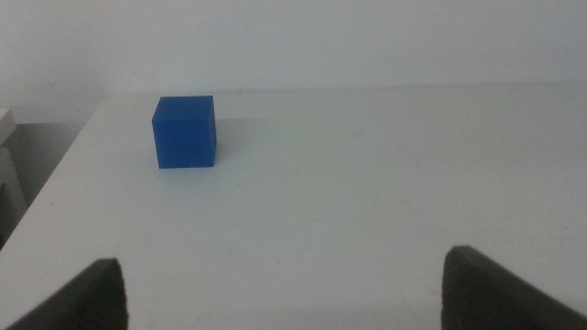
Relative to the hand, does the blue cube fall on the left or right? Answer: Left
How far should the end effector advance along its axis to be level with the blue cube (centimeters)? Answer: 34.9cm
